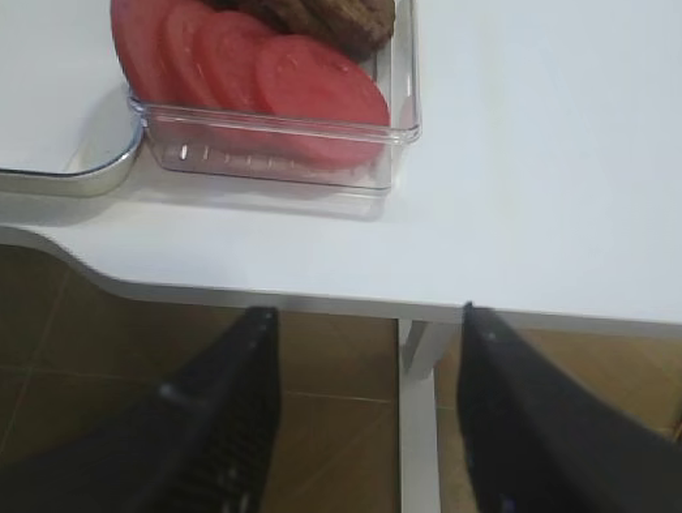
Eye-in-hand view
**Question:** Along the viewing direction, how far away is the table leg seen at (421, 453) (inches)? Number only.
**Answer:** 40.3

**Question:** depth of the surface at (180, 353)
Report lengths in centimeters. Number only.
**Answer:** 111.3

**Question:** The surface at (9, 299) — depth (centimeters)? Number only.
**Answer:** 114.4

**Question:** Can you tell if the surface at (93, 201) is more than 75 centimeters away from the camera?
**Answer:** Nope.

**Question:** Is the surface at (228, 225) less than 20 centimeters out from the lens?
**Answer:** Nope.

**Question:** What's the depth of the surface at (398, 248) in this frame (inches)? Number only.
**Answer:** 12.4

